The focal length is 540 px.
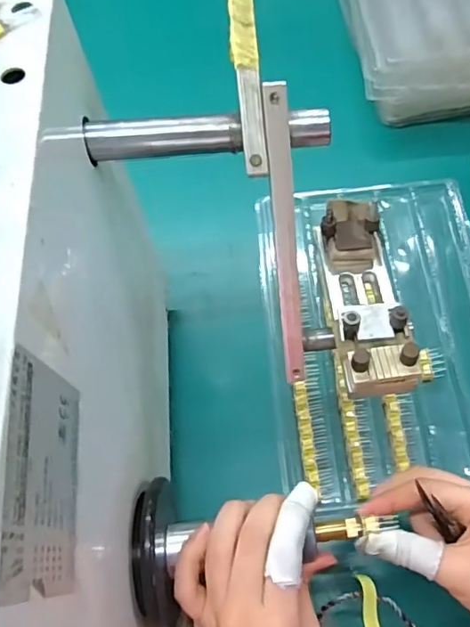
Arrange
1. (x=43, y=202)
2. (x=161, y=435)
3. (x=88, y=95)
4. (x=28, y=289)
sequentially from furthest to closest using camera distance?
(x=161, y=435)
(x=88, y=95)
(x=43, y=202)
(x=28, y=289)

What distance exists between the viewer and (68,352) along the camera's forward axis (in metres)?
0.244

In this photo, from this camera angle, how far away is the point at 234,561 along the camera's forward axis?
0.956ft

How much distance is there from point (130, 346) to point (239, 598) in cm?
16.0

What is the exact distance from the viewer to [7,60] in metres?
0.260

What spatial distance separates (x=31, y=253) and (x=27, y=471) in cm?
7.9

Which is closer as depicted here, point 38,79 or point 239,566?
point 38,79

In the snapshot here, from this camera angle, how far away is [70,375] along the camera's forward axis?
0.790 ft

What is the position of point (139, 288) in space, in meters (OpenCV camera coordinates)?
(-0.062, -0.014, 0.394)

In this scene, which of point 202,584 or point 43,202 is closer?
point 43,202

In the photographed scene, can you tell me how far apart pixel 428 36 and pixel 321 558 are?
510mm

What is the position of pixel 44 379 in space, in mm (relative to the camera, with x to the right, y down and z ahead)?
(-68, 26, 211)

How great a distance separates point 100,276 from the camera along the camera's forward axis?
304 mm

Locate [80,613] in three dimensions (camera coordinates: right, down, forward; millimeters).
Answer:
(-80, 163, 293)

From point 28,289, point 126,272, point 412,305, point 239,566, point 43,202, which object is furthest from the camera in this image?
point 412,305

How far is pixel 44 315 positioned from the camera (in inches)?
8.59

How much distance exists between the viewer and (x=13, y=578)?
169 mm

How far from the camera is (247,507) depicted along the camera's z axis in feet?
1.032

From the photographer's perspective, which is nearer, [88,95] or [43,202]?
[43,202]

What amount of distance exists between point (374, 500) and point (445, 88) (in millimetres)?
441

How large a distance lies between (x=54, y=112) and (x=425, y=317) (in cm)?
35.8

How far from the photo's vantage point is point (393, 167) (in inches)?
26.91

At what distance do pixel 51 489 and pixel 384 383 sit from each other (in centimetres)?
17.5
